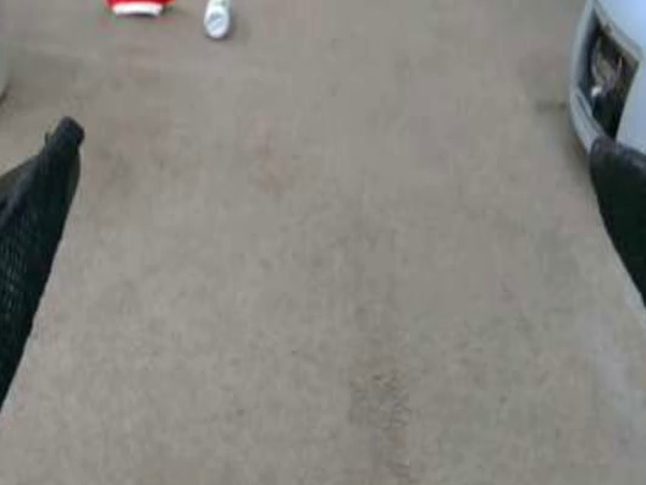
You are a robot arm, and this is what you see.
Range to the surface at <31, 403>?
a. 514 millimeters
b. 1076 millimeters
c. 118 millimeters
d. 246 millimeters
Answer: a
Range to the surface at <183, 161>?
a. 797 millimeters
b. 461 millimeters
c. 2378 millimeters
d. 1376 millimeters
Answer: a
Range to the surface at <592, 10>?
a. 2824 millimeters
b. 909 millimeters
c. 1602 millimeters
d. 516 millimeters
Answer: b
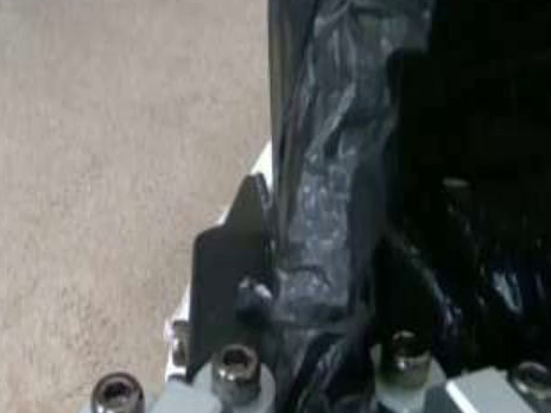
Range to the surface at <238, 118>?
a. 245 millimeters
b. 491 millimeters
Answer: b
Range to the surface at <141, 183>?
a. 248 millimeters
b. 466 millimeters
Answer: b
Range to the surface at <36, 356>?
a. 118 millimeters
b. 407 millimeters
c. 220 millimeters
Answer: b
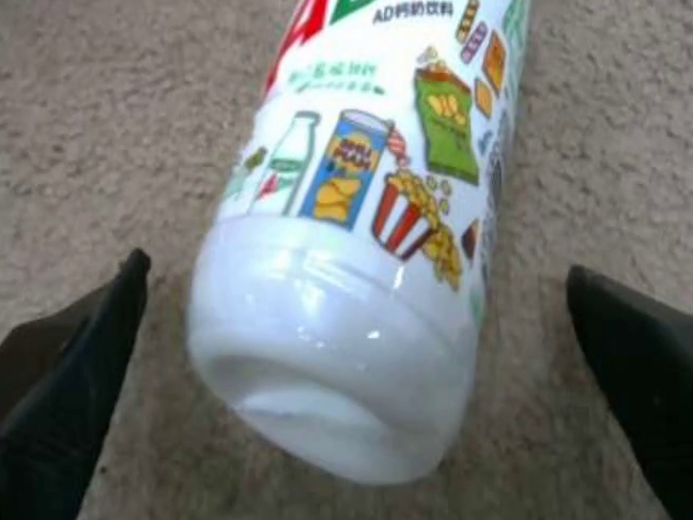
Range to the surface at <79, 65>?
a. 216 millimeters
b. 145 millimeters
Answer: b
Range to the surface at <226, 153>?
a. 397 millimeters
b. 231 millimeters
c. 135 millimeters
Answer: c
Range to the surface at <204, 360>?
a. 82 millimeters
b. 124 millimeters
Answer: a
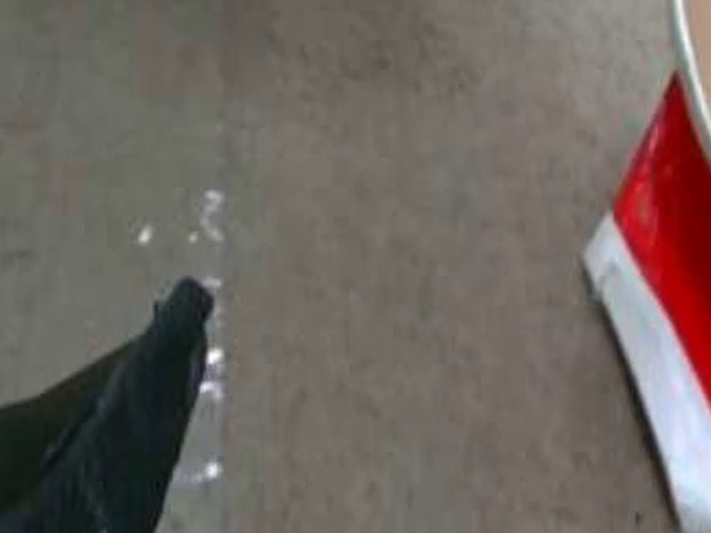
Range to the surface at <544, 291>?
a. 183 millimeters
b. 72 millimeters
c. 291 millimeters
d. 115 millimeters
Answer: c
Range to the surface at <24, 333>?
a. 51 millimeters
b. 105 millimeters
c. 25 millimeters
d. 216 millimeters
Answer: d
Range to the surface at <537, 193>?
a. 315 millimeters
b. 1028 millimeters
c. 569 millimeters
d. 174 millimeters
Answer: a
